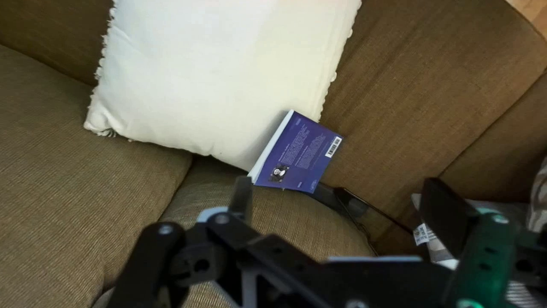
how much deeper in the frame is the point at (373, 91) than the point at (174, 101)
Approx. 5.3 inches

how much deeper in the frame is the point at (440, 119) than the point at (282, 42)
Approx. 6.7 inches

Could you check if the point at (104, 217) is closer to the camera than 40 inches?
Yep

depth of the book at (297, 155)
Approx. 24.8 inches

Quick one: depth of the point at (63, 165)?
Approx. 19.6 inches

